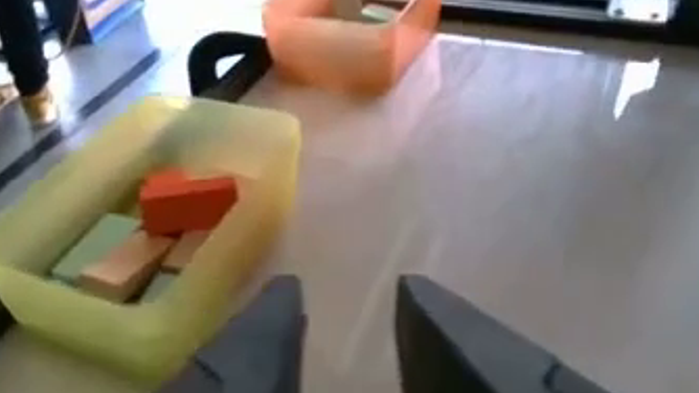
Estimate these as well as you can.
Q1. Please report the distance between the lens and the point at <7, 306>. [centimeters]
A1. I'd estimate 36 centimeters.

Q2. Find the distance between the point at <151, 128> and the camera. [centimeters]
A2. Depth: 47 centimeters.

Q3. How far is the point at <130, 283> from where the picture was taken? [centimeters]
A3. About 37 centimeters.

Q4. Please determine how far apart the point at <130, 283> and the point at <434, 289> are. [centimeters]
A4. Around 31 centimeters, point to point.

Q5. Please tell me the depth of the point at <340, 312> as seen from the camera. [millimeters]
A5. Around 392 millimeters.

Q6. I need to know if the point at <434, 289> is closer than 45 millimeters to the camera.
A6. No.

